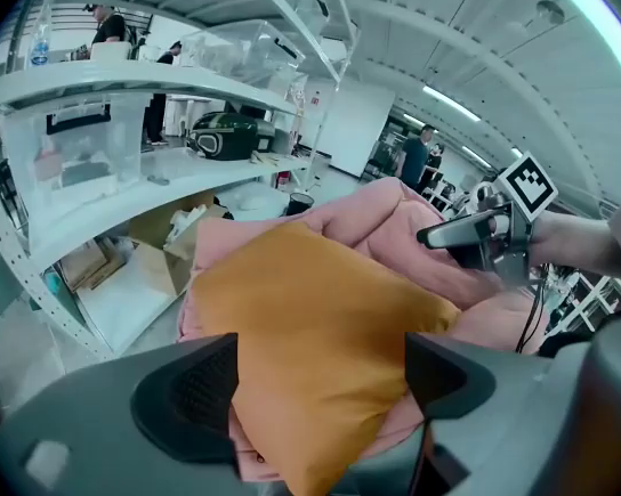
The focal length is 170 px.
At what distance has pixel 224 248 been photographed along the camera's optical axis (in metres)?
0.511

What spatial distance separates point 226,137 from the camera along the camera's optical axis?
0.787 metres

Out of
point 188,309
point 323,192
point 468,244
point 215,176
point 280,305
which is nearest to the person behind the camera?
point 468,244

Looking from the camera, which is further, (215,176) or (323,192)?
(323,192)

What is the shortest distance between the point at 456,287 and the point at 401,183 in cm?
40.1

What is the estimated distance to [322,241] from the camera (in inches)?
15.73

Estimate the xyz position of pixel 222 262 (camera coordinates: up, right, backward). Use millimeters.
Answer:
(-36, -224, -412)

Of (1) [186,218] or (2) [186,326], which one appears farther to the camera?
(1) [186,218]

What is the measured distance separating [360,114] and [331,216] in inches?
193.50

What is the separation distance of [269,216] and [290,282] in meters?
1.208

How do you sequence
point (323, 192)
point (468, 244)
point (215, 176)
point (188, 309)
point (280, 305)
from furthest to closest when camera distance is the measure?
1. point (323, 192)
2. point (215, 176)
3. point (188, 309)
4. point (280, 305)
5. point (468, 244)

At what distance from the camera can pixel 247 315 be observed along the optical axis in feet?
0.956

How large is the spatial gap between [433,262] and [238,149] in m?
1.091

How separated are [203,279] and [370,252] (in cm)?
48.0

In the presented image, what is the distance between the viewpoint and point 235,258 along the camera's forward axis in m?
0.402

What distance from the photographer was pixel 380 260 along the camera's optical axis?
49.8cm

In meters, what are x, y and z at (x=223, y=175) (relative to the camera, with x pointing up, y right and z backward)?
(0.335, -0.402, -0.720)

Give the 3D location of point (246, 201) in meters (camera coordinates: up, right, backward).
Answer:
(0.407, -0.560, -1.435)

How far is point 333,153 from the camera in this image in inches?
181.11

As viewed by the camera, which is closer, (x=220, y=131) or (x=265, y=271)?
(x=265, y=271)

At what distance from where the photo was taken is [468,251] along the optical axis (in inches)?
7.05

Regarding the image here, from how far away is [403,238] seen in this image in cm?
44.6

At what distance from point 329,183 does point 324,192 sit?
2.398ft
